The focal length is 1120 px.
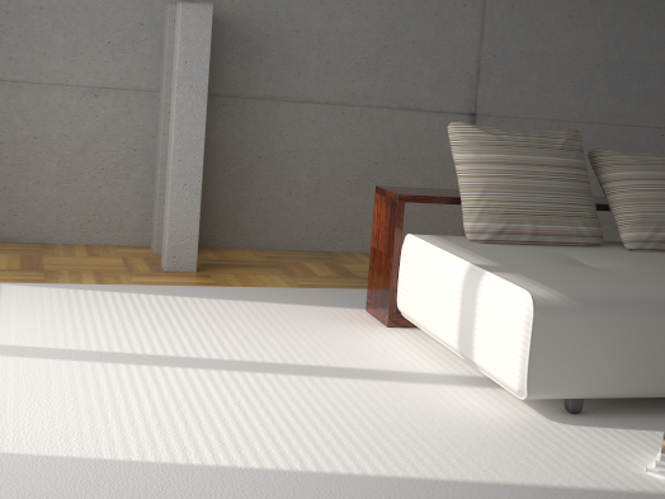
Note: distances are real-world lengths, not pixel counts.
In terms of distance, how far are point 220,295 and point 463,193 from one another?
1603 millimetres

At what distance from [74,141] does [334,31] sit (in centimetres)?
200

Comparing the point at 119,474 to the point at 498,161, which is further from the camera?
the point at 498,161

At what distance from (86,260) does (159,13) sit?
180cm

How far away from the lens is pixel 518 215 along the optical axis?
5738 mm

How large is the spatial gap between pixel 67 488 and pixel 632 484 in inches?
74.3

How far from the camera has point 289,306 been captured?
6.35 meters

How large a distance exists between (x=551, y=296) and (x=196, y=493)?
1.70 m

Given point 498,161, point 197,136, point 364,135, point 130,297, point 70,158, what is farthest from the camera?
point 364,135

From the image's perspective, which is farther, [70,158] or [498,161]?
[70,158]

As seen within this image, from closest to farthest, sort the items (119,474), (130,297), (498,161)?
(119,474) < (498,161) < (130,297)

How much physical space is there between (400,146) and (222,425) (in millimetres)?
4497

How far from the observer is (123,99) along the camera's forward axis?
7.78 meters

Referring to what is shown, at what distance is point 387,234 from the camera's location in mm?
6039

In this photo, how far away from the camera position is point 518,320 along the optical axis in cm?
450

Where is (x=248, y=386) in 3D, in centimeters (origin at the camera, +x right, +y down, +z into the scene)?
(-35, 57, 473)

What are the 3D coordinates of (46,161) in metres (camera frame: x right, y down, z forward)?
(-1.95, -0.60, 7.72)

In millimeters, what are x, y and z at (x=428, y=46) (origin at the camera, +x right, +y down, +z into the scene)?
(715, -1516, 8293)

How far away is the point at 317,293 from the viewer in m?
6.76

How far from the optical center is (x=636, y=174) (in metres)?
6.06

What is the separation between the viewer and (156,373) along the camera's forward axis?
483 centimetres

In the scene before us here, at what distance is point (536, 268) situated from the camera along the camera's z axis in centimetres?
506

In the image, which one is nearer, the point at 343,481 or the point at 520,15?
the point at 343,481
